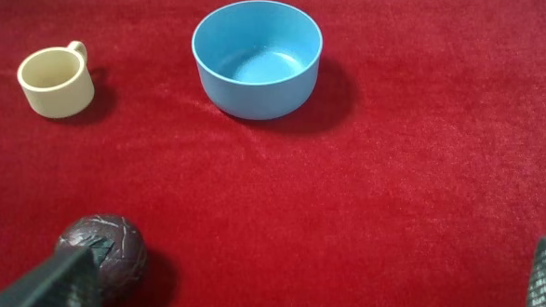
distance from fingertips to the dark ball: 0.038 metres
